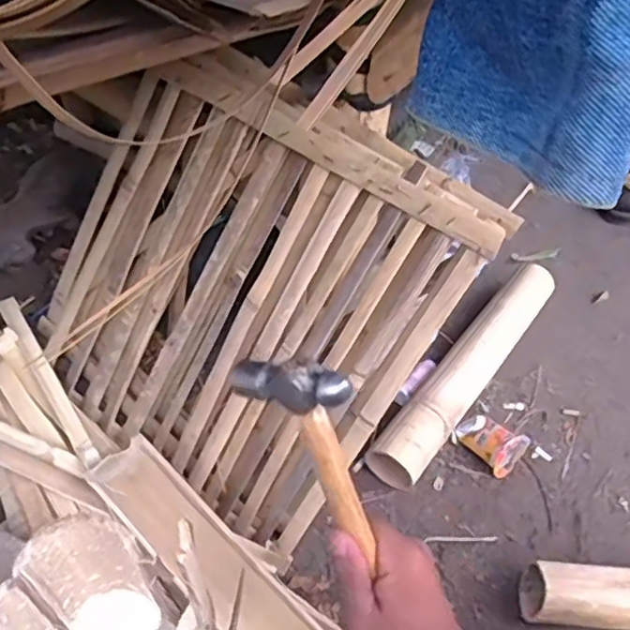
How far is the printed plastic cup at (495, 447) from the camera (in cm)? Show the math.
Opposite edges: (456, 426), (513, 468)
Actual span ≈ 10.4 cm
Apparent span = sqrt((513 - 456)^2 + (468 - 426)^2) = 71 px
Focal length ≈ 650 px
Distance from the camera = focal length * actual span / apparent span = 650 * 10.4 / 71 = 95.2 cm
